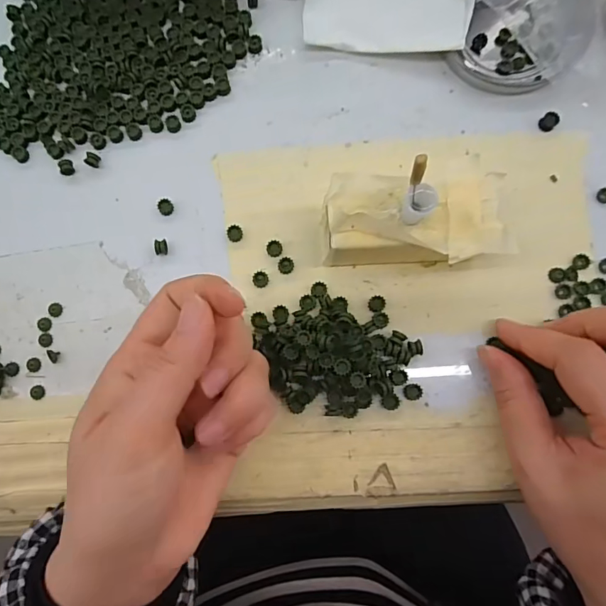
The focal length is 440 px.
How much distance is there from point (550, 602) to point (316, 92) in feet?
0.999

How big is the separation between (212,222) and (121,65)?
0.362 feet

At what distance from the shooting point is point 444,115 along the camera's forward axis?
0.890ft

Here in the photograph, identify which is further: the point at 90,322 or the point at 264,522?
the point at 264,522

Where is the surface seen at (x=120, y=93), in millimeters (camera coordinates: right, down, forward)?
(-110, -124, 263)

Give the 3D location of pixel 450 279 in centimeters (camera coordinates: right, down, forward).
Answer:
(7.8, -1.1, 25.2)

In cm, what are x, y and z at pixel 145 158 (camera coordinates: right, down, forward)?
(-9.5, -8.5, 26.2)

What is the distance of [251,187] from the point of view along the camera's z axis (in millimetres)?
259

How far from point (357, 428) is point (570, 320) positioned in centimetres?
11.2

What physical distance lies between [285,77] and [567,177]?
0.545 feet

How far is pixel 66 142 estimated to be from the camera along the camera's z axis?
0.847 ft

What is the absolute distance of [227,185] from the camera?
0.850 feet

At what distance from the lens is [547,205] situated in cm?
26.4

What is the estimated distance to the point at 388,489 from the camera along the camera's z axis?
0.747ft

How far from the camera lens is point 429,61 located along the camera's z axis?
0.906 feet

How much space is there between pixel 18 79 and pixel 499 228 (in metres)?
0.287

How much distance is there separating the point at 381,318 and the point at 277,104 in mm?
140

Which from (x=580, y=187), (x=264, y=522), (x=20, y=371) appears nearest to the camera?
(x=20, y=371)

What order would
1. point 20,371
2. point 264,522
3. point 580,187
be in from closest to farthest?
point 20,371, point 580,187, point 264,522

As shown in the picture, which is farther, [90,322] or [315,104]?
[315,104]

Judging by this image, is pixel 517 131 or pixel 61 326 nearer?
pixel 61 326

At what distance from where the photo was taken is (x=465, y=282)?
0.252 meters

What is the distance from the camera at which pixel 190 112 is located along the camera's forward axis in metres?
0.264
